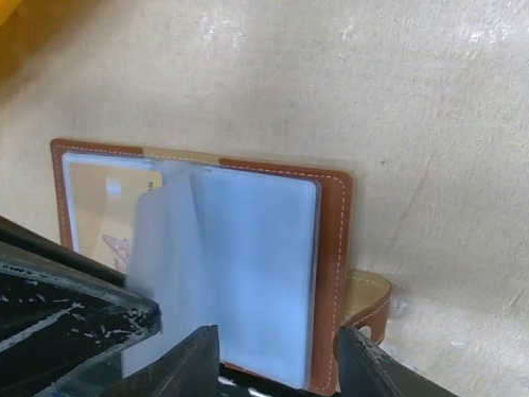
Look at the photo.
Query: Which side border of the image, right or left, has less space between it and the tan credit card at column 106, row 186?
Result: left
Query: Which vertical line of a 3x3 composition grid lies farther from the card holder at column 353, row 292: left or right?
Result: left
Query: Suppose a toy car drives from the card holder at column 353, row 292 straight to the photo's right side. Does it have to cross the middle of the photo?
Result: no
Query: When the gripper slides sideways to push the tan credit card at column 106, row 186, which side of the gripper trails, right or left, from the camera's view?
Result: right
